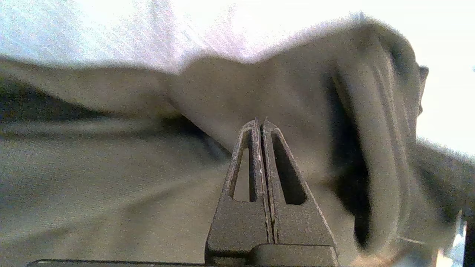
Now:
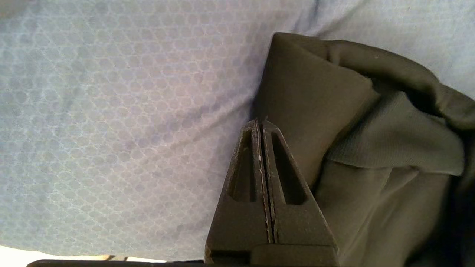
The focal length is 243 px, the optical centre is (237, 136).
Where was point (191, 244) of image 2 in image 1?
out of view
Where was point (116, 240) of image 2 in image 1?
out of view
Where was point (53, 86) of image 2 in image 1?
out of view
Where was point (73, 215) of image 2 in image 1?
out of view
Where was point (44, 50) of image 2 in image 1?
out of view
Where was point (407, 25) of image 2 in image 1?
out of view
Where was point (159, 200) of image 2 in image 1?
out of view
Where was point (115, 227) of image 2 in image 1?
out of view
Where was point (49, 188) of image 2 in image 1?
out of view
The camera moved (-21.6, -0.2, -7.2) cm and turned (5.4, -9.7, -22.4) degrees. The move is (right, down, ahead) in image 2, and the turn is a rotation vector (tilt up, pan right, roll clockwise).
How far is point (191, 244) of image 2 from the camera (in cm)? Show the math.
In image 1: out of view, so can't triangulate
Depth ≈ 20.1 cm
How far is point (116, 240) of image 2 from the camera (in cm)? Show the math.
In image 1: out of view, so can't triangulate
Depth ≈ 18.0 cm
